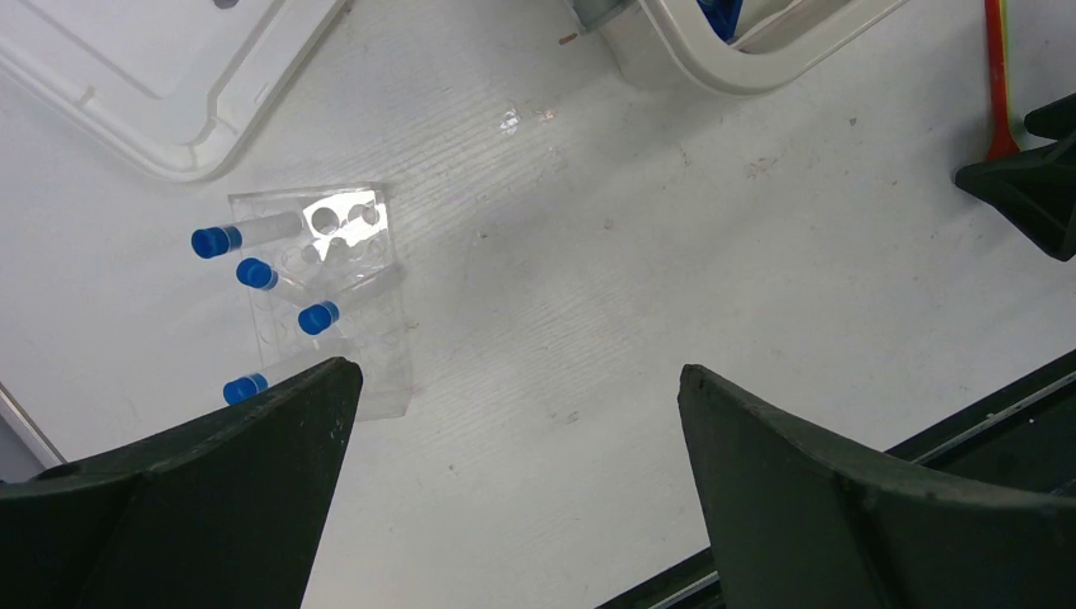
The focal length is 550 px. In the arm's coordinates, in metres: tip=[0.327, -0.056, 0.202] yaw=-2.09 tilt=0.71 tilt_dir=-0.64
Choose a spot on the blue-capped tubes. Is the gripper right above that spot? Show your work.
Blue-capped tubes: pixel (254, 273)
Spot straight below the gripper: (498, 282)
Offset right in the picture ≈ -0.112 m
Offset up in the picture ≈ 0.015 m
Picture right, in the arm's axes = (cos(yaw), sin(yaw)) = (cos(-2.09), sin(-2.09)) = (-0.496, -0.868)
Picture up, in the arm's axes = (-sin(yaw), cos(yaw)) = (0.868, -0.496)
Move = offset right * picture right + offset up * picture up = -0.112 * (-0.496, -0.868) + 0.015 * (0.868, -0.496) = (0.069, 0.090) m
New position = tip + move = (0.327, -0.056) + (0.069, 0.090) = (0.396, 0.034) m
Distance to move = sqrt(0.069^2 + 0.090^2) = 0.113 m
Lined up (within 0.02 m)? 0.113 >= 0.02, so no
